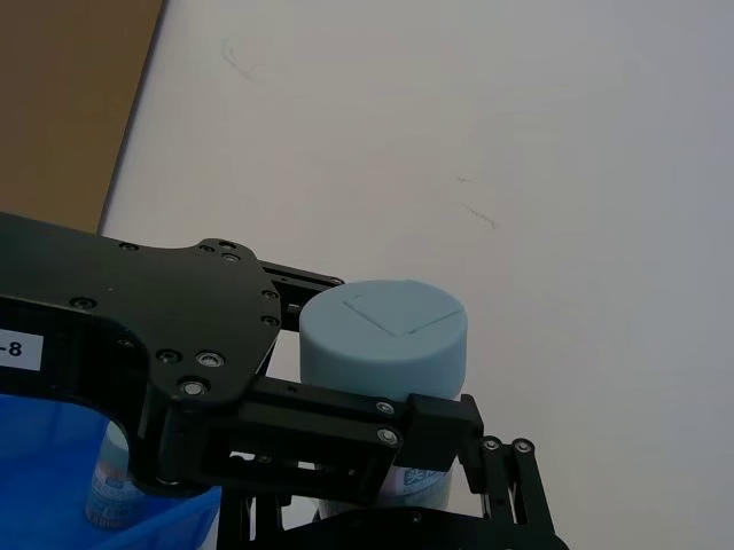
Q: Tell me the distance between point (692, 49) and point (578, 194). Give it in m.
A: 0.12 metres.
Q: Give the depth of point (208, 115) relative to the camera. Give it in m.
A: 0.60 metres.
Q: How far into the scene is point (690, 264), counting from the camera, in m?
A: 0.32 metres.
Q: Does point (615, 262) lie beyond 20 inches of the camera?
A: No.
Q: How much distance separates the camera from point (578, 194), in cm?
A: 36 centimetres.
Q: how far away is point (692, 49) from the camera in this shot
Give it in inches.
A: 13 inches.
